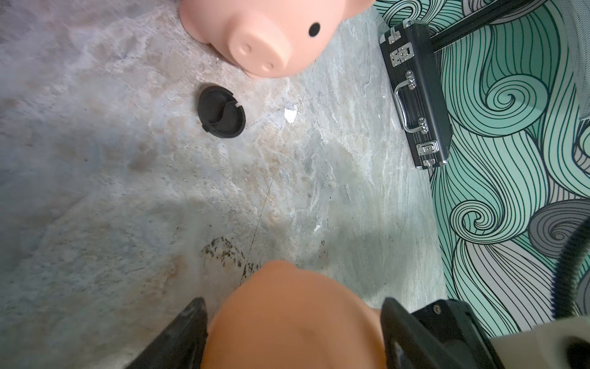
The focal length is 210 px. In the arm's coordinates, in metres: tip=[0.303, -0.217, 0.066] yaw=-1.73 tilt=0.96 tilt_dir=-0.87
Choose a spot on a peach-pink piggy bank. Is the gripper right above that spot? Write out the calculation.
Peach-pink piggy bank: pixel (271, 36)
Spot straight below the gripper: (227, 282)
Offset right in the picture: about -0.012 m (measured in the arm's xy plane; from this camera angle, the point appears right of the landing spot)
Offset up in the picture: about 0.132 m
Picture right, in the arm's axes = (cos(yaw), sin(yaw)) = (cos(-1.73), sin(-1.73)) = (-0.159, -0.987)
Picture up, in the arm's axes = (-sin(yaw), cos(yaw)) = (0.987, -0.159)
Move = offset right * picture right + offset up * picture up = -0.012 * (-0.159, -0.987) + 0.132 * (0.987, -0.159) = (0.132, -0.009) m
Target = tip + move = (0.303, -0.217) + (0.132, -0.009) = (0.435, -0.226) m
Length of the move = sqrt(0.132^2 + (-0.009)^2) = 0.132 m
Lined up (within 0.02 m)? 0.132 >= 0.02, so no
